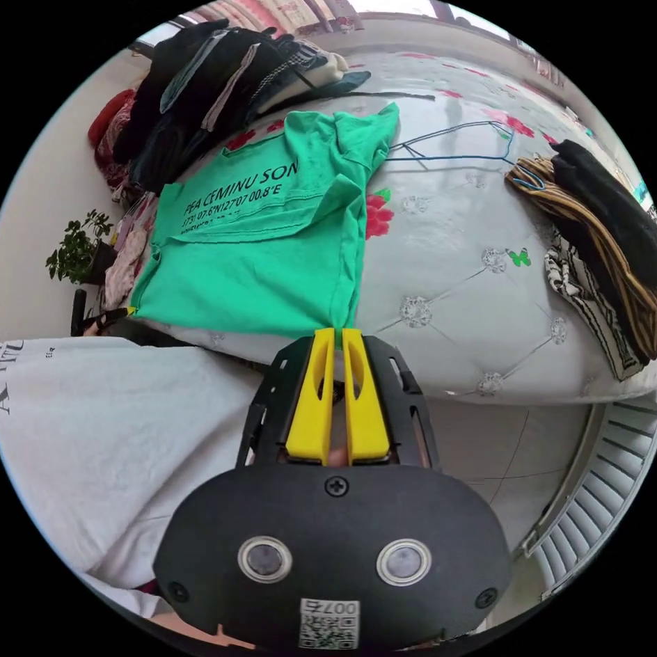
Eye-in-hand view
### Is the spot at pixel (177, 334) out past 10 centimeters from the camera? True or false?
True.

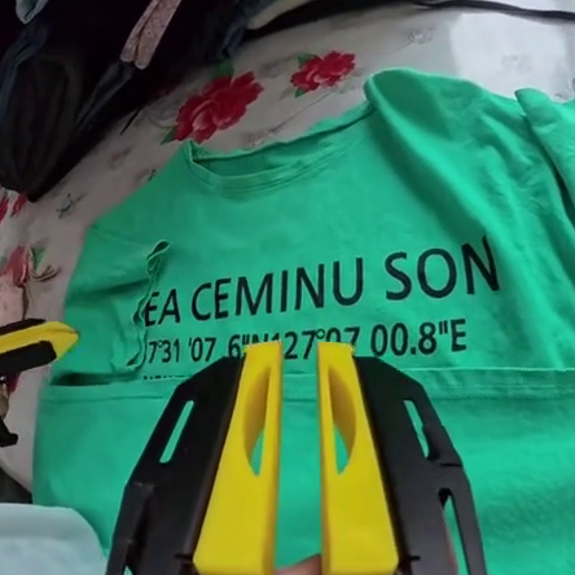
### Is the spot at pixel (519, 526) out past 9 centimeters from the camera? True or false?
True.

